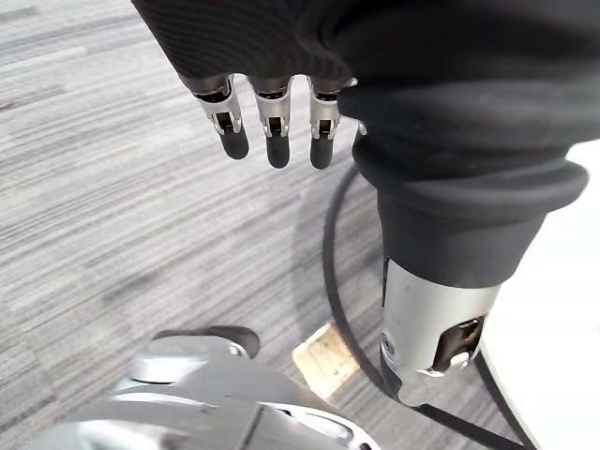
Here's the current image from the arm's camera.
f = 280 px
the spot at pixel [204, 73]/the spot at pixel [237, 219] farther from lens: The spot at pixel [237, 219].
the spot at pixel [7, 346] z-depth: 43.7 cm.
proximity winner the spot at pixel [278, 41] vs the spot at pixel [419, 386]: The spot at pixel [278, 41].
farther of the spot at pixel [207, 126] and the spot at pixel [266, 427]: The spot at pixel [207, 126].
